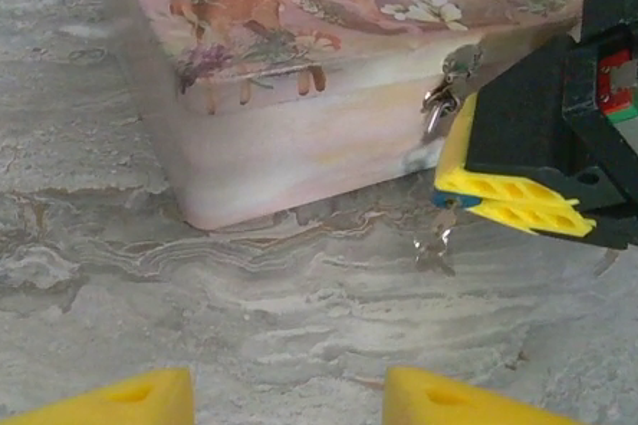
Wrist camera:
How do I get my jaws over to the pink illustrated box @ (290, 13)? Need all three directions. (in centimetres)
right: 0.1 cm, up: 3.6 cm, forward: 17.3 cm
